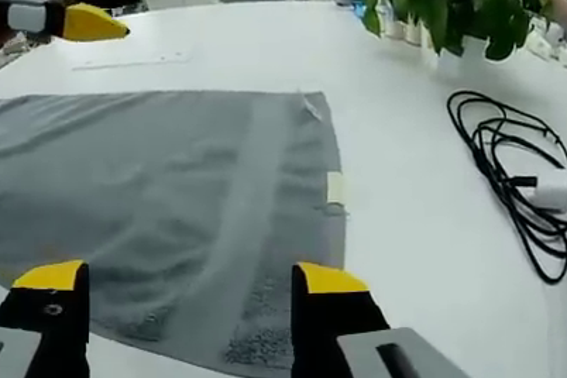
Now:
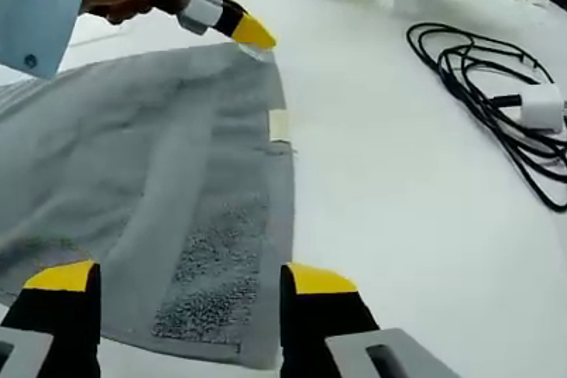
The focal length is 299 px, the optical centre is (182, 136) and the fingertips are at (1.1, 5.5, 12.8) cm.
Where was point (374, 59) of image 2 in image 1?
[416, 127]
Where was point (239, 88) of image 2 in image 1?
[300, 145]
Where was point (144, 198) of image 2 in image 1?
[217, 241]
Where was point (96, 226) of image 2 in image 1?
[172, 263]
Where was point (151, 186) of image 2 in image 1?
[223, 232]
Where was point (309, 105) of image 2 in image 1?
[360, 169]
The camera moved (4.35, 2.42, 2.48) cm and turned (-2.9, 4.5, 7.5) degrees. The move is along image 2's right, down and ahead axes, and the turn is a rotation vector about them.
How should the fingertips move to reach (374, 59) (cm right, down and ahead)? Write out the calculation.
In image 1: (416, 127)
Lens distortion: too large to triangulate
Depth by eye ≈ 25.6 cm
Right of the camera ≈ 19.9 cm
Down from the camera ≈ -7.9 cm
From the fingertips = (right, down, depth) − fingertips = (19.9, -7.9, 25.6) − (1.1, 5.5, 12.8) = (18.8, -13.4, 12.8) cm
Is that point where the fingertips would close? no
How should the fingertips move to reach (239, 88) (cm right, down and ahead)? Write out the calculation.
In image 1: (300, 145)
Lens distortion: too large to triangulate
Depth by eye ≈ 26.8 cm
Right of the camera = (x − centre x) × depth ÷ focal length = (239 − 182) × 26.8 ÷ 299 = 5.1 cm
Down from the camera = (y − centre y) × depth ÷ focal length = (88 − 136) × 26.8 ÷ 299 = -4.3 cm
From the fingertips = (right, down, depth) − fingertips = (5.1, -4.3, 26.8) − (1.1, 5.5, 12.8) = (4.0, -9.8, 14.0) cm
Is that point where the fingertips would close? no
